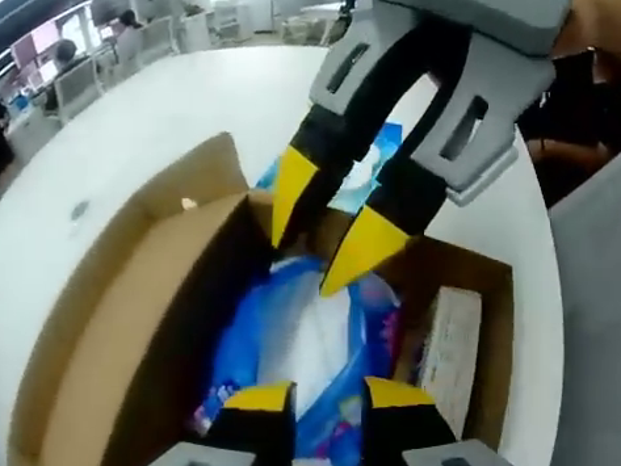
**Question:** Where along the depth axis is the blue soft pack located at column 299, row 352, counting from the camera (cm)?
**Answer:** The camera is 13.3 cm from the blue soft pack located at column 299, row 352.

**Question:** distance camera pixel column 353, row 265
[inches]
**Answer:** Maybe 4.1 in.

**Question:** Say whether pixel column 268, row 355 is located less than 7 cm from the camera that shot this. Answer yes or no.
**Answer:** No

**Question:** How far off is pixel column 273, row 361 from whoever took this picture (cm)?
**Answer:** 12.8 cm.

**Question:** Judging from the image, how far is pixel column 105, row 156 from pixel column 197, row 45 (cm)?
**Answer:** It's about 394.8 cm.

